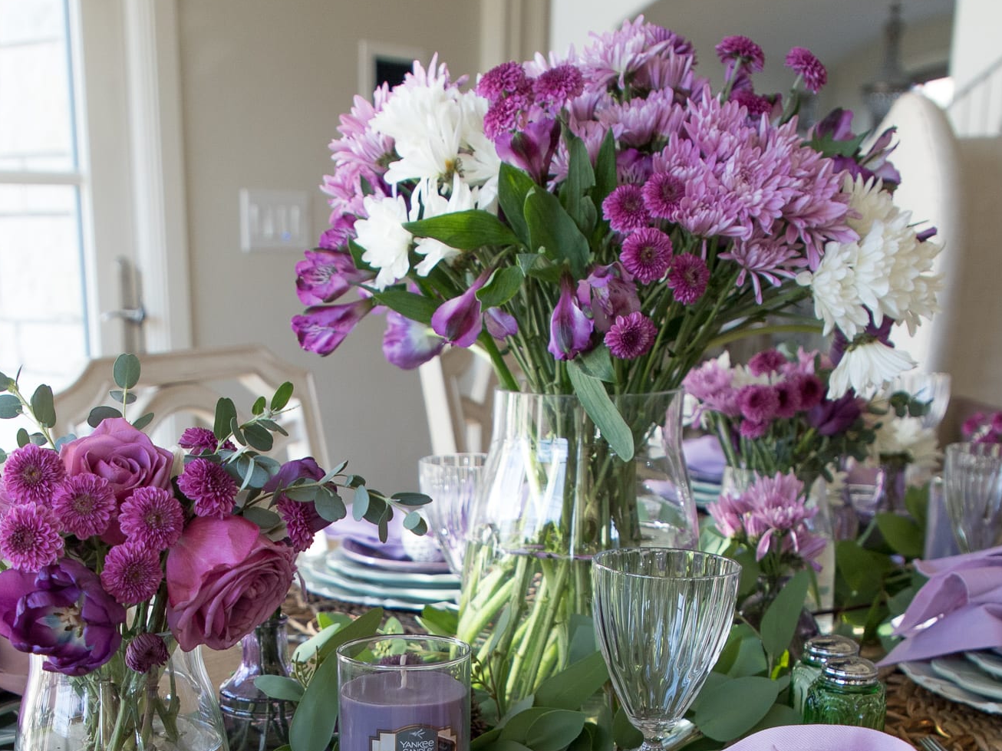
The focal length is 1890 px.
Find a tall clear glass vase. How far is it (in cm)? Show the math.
Position in the image: (561, 526)
Edges: (476, 686), (639, 394)
Span in the image = √((639 − 476)² + (686 − 394)²) = 334 px
True span ≈ 21.6 cm
Depth = focal length × true span / span in the image = 1890 × 21.6 / 334 = 122.2 cm
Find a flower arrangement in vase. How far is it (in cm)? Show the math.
Position in the image: (603, 271)
Edges: (462, 597), (825, 78)
Span in the image = √((825 − 462)² + (597 − 78)²) = 633 px
True span ≈ 38.6 cm
Depth = focal length × true span / span in the image = 1890 × 38.6 / 633 = 115.3 cm
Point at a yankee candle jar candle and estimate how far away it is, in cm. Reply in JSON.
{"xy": [403, 749], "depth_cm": 99.7}
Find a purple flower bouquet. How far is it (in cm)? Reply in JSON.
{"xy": [127, 587], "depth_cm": 92.9}
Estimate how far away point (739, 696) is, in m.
1.16
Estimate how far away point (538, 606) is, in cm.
121.2
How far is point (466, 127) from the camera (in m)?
1.14
